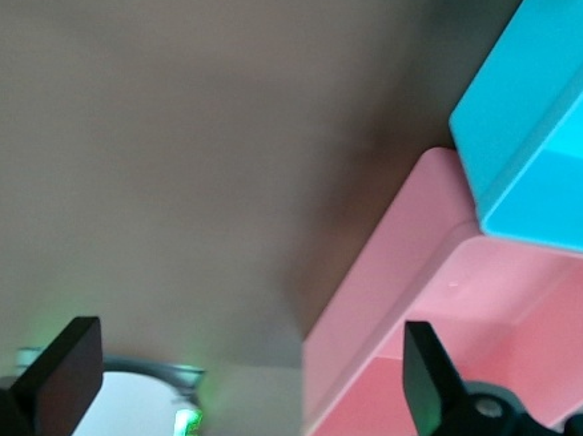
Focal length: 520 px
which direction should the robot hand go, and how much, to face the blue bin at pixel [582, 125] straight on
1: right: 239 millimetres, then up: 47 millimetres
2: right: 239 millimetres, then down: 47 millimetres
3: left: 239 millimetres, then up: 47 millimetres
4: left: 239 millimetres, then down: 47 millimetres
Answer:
1
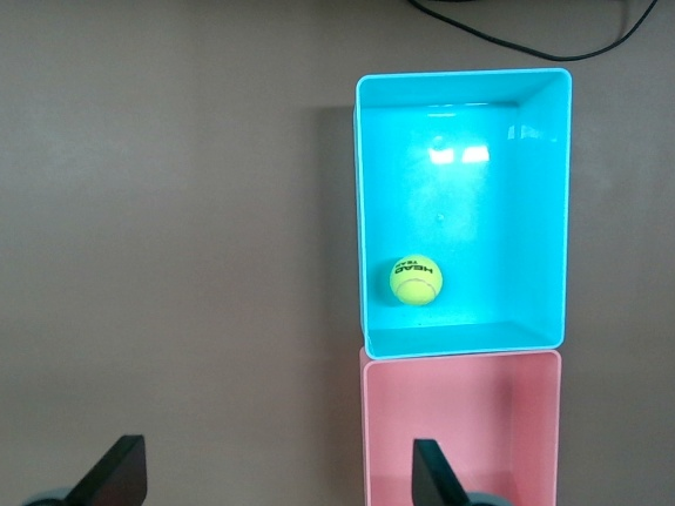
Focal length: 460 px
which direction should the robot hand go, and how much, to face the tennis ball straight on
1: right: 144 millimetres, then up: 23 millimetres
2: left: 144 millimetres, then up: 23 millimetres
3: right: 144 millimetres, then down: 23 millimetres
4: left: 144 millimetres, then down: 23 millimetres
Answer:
1
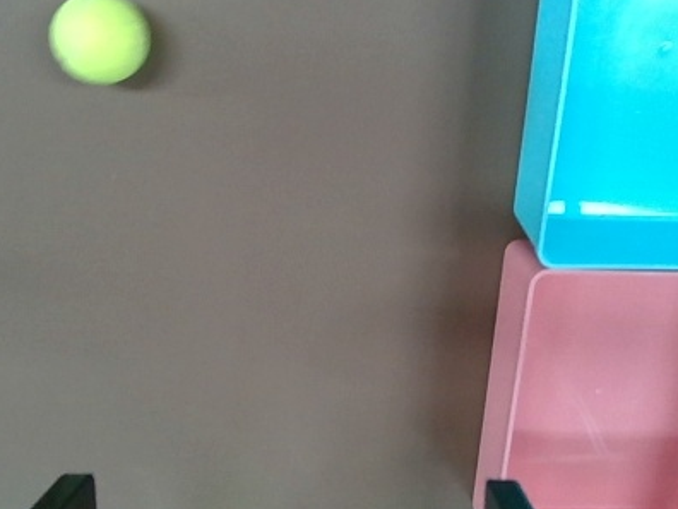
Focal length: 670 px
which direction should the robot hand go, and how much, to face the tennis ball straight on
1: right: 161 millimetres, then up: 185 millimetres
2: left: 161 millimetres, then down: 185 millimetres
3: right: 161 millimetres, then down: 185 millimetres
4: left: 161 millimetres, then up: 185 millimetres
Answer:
4
